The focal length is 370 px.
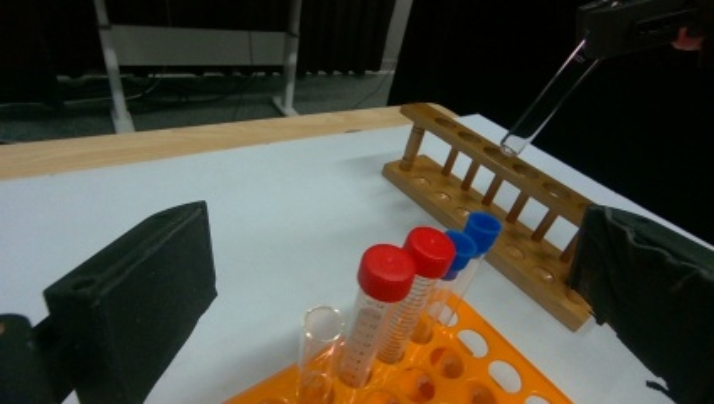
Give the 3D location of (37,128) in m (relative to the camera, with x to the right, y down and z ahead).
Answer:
(-1.236, -0.286, 1.408)

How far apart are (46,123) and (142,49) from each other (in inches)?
19.19

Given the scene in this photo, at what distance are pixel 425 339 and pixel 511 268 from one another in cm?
15.6

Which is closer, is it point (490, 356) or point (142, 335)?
point (142, 335)

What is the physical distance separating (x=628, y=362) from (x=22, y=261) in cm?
43.8

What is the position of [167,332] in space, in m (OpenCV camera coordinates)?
(-0.036, 0.025, 0.070)

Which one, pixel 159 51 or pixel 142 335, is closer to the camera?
pixel 142 335

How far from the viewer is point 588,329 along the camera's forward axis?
0.961 feet

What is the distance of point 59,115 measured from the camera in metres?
1.512

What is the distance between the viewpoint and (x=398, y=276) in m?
0.129

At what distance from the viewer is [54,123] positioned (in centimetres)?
145.6

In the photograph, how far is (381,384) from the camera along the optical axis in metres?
0.172

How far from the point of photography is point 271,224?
31.7 centimetres

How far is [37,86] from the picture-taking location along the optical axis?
1306mm

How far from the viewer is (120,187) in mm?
316

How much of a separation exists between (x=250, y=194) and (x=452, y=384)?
24.2 centimetres

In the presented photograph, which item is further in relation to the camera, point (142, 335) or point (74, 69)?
point (74, 69)
